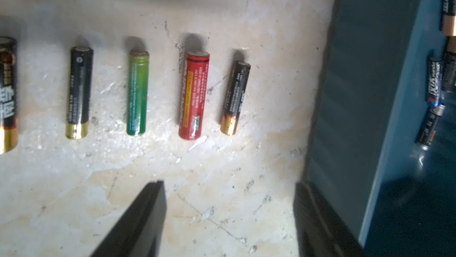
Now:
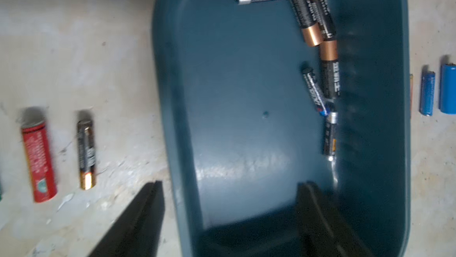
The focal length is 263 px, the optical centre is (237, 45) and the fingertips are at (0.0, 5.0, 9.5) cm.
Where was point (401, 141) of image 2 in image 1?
out of view
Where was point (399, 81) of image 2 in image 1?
out of view
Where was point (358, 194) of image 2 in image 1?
[445, 189]
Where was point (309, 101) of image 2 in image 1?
[422, 89]
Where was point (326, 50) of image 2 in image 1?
out of view
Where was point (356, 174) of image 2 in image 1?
[449, 168]
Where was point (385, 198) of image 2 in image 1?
out of view
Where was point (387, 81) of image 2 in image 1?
out of view
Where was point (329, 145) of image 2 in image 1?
[429, 135]
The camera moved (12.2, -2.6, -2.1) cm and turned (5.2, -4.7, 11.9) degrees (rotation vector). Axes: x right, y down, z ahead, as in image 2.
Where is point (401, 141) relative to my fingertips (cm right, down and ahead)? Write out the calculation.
Match in image 1: out of view, so can't triangulate
Estimated depth ≈ 18.8 cm
Right of the camera ≈ 11.8 cm
Down from the camera ≈ 6.4 cm
Offset = (right, down, depth) - fingertips = (11.8, 6.4, 18.8) - (0.0, 5.0, 9.5) = (11.8, 1.4, 9.3) cm
Between the fingers? no
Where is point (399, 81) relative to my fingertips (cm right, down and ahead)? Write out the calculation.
Match in image 1: out of view, so can't triangulate
Estimated depth ≈ 18.4 cm
Right of the camera = (x - centre x) · depth / focal length = (399 - 237) · 18.4 / 263 = 11.3 cm
Down from the camera = (y - centre y) · depth / focal length = (81 - 45) · 18.4 / 263 = 2.5 cm
Offset = (right, down, depth) - fingertips = (11.3, 2.5, 18.4) - (0.0, 5.0, 9.5) = (11.3, -2.5, 8.9) cm
Between the fingers? no
